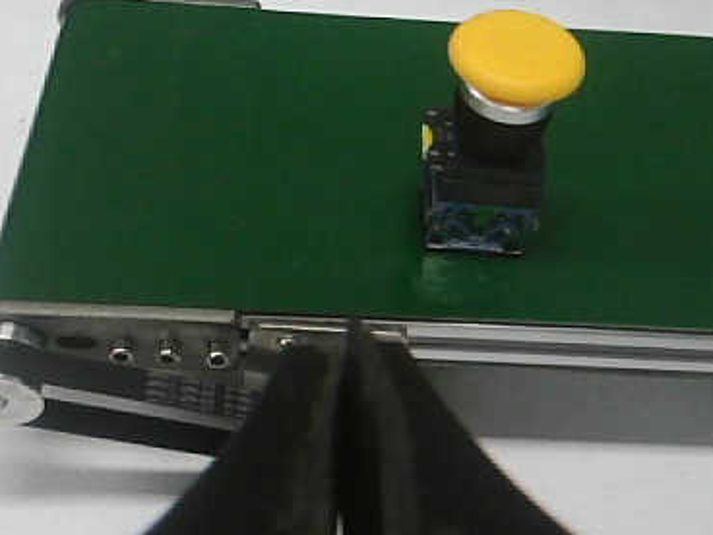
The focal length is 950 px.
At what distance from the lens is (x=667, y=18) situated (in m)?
0.519

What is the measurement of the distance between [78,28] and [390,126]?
0.128 metres

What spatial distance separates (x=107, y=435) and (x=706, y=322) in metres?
0.190

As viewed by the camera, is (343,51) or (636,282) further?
(343,51)

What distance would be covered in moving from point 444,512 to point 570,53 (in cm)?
20.8

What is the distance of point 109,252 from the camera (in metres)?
0.299

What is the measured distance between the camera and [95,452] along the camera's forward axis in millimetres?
334

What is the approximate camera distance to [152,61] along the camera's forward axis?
0.356 m

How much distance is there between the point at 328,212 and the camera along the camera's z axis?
1.046 feet

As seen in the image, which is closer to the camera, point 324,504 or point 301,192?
point 324,504

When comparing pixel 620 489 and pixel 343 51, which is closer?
pixel 620 489

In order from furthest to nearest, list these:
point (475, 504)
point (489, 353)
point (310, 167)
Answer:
point (310, 167)
point (489, 353)
point (475, 504)

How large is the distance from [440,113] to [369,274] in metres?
0.056

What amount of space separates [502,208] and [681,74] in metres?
0.138

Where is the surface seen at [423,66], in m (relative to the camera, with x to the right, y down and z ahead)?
(0.026, -0.079, 0.370)

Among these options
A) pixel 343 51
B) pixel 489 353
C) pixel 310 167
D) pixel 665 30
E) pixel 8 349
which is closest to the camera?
pixel 8 349

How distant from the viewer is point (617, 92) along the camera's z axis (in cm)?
37.1

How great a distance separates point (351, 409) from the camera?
119mm

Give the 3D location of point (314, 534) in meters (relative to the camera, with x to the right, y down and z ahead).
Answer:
(-0.003, 0.022, 0.081)

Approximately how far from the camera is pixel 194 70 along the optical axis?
1.166 ft

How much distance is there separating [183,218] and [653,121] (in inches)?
7.20

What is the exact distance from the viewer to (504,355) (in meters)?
0.310

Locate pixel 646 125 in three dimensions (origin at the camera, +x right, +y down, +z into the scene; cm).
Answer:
(11.0, -5.4, 36.1)
